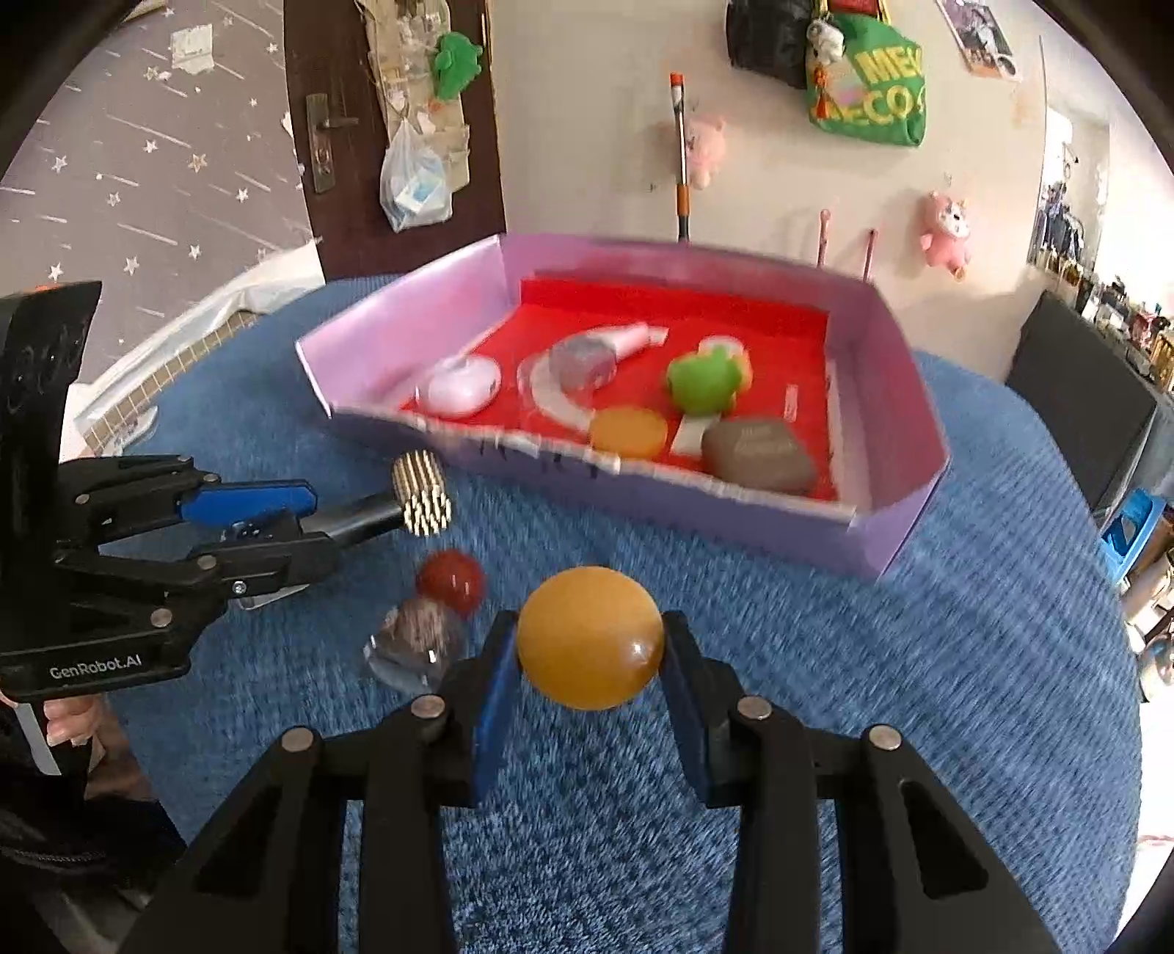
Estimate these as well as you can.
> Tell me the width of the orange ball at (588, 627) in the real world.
3.5 centimetres.
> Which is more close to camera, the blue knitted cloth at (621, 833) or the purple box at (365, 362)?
The blue knitted cloth.
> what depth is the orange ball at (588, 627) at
10.1 centimetres.
